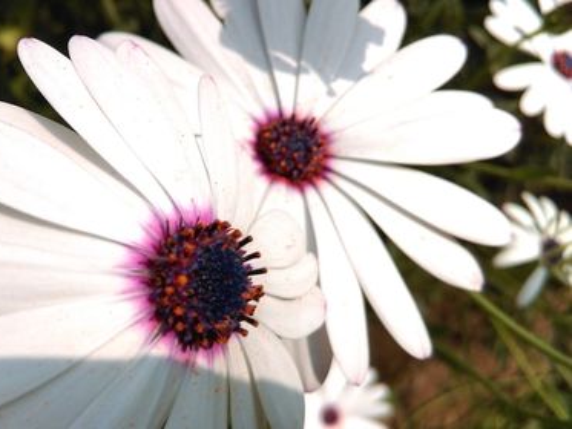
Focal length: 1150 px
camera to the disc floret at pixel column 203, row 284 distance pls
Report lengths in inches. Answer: approx. 4.9 inches
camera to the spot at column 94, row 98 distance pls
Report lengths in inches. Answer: approx. 4.6 inches
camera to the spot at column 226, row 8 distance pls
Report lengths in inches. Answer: approx. 5.6 inches
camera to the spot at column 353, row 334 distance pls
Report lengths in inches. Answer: approx. 5.1 inches
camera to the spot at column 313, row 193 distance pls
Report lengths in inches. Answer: approx. 5.7 inches
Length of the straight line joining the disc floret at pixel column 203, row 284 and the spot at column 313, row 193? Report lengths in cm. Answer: approx. 2.6 centimetres
